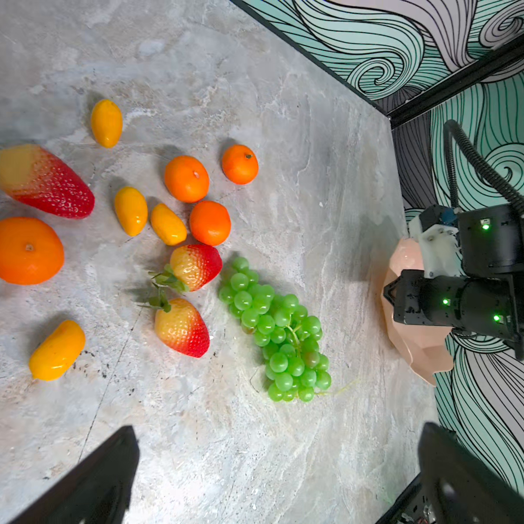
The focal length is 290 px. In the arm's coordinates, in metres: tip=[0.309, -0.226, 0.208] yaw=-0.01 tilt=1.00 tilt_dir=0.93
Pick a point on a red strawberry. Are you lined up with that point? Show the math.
Red strawberry: pixel (179, 324)
Where the gripper would land if it went straight down: (112, 389)
Offset right in the picture: about 0.038 m
Offset up in the picture: about 0.048 m
Picture right, in the arm's axes = (cos(yaw), sin(yaw)) = (cos(-0.01), sin(-0.01)) = (1.000, -0.010)
Picture up, in the arm's axes = (-sin(yaw), cos(yaw)) = (0.010, 1.000)
Move = offset right * picture right + offset up * picture up = 0.038 * (1.000, -0.010) + 0.048 * (0.010, 1.000) = (0.038, 0.048) m
Target = tip + move = (0.309, -0.226) + (0.038, 0.048) = (0.347, -0.178) m
Length of the move = sqrt(0.038^2 + 0.048^2) = 0.061 m
Lined up (within 0.02 m)? 0.061 >= 0.02, so no
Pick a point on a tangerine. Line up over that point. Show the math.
Tangerine: pixel (22, 248)
Where the gripper would land if it went straight down: (112, 389)
Offset right in the picture: about -0.073 m
Offset up in the picture: about 0.087 m
Picture right, in the arm's axes = (cos(yaw), sin(yaw)) = (cos(-0.01), sin(-0.01)) = (1.000, -0.010)
Picture up, in the arm's axes = (-sin(yaw), cos(yaw)) = (0.010, 1.000)
Move = offset right * picture right + offset up * picture up = -0.073 * (1.000, -0.010) + 0.087 * (0.010, 1.000) = (-0.072, 0.088) m
Target = tip + move = (0.309, -0.226) + (-0.072, 0.088) = (0.237, -0.138) m
Length of the move = sqrt((-0.072)^2 + 0.088^2) = 0.114 m
Lined up already (within 0.02 m)? 0.114 >= 0.02, so no
